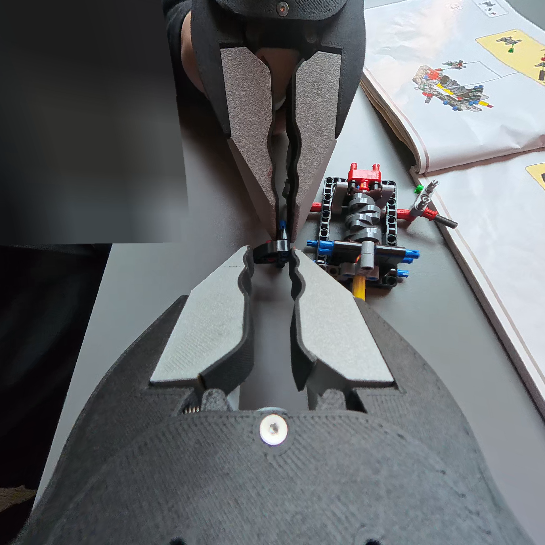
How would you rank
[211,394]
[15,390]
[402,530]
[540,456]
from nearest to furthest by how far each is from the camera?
[402,530], [211,394], [540,456], [15,390]

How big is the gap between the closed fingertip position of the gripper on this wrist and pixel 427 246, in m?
0.12

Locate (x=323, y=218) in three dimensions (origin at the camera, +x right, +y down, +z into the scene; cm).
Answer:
(4.0, -4.2, 17.7)

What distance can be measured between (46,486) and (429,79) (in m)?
0.44

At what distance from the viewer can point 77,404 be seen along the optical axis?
15.3cm

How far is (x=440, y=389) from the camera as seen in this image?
0.203 feet

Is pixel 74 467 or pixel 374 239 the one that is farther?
pixel 374 239

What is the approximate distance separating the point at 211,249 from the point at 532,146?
0.27m

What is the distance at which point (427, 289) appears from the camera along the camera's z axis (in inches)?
6.24

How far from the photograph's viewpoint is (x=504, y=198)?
0.566ft

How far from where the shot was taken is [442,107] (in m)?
0.20

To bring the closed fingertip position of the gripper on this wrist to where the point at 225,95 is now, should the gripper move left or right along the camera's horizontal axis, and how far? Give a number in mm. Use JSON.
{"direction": "left", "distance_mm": 24}

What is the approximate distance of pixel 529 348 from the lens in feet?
0.45

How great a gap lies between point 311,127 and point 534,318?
0.18 metres

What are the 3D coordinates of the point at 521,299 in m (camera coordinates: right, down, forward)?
(0.159, 0.017, 0.146)

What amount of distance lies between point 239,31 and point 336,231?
0.425 ft

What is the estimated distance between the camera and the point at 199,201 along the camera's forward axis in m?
0.21

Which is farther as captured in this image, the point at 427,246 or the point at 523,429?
the point at 427,246

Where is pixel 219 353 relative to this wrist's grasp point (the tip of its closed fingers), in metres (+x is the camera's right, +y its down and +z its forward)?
(-0.016, 0.039, -0.082)

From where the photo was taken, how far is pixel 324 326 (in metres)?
0.08

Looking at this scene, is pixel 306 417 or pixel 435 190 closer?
pixel 306 417

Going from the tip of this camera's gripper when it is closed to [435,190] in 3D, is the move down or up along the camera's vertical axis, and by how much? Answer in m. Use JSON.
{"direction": "up", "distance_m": 0.051}

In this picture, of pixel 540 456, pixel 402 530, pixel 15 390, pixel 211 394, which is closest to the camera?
pixel 402 530

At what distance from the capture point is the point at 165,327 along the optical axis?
80 millimetres

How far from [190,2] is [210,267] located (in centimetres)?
21.6

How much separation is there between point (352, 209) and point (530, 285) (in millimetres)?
123

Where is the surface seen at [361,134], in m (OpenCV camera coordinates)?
(0.084, -0.129, 0.215)
